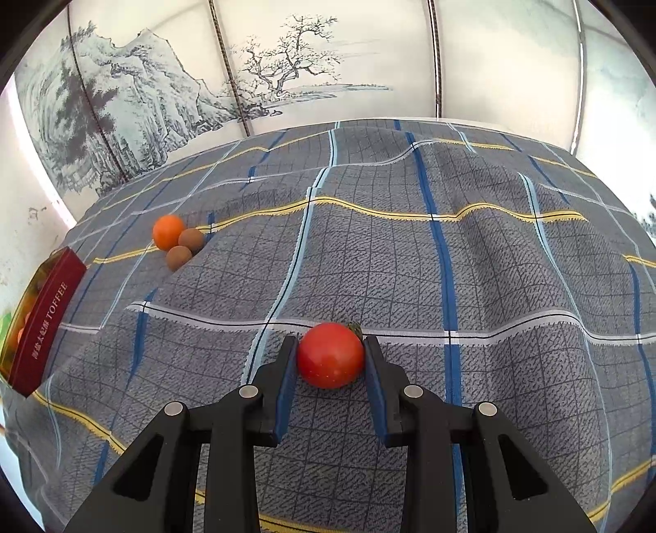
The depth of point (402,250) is seven inches.
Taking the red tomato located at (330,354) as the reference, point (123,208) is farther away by eleven inches.
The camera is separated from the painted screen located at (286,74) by eighteen inches.
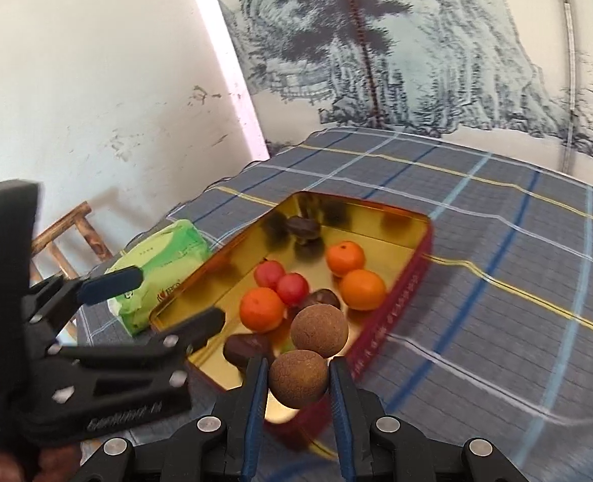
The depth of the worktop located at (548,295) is nine inches.
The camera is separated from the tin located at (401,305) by ten inches.
